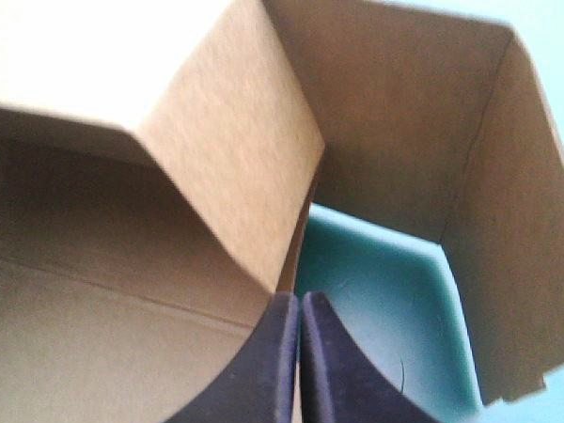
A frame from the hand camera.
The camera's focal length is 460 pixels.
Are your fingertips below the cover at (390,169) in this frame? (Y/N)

Y.

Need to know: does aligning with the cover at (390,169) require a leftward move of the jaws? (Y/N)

N.

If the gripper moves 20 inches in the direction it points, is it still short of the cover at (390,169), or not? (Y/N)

N.

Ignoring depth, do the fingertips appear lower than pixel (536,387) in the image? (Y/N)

N.

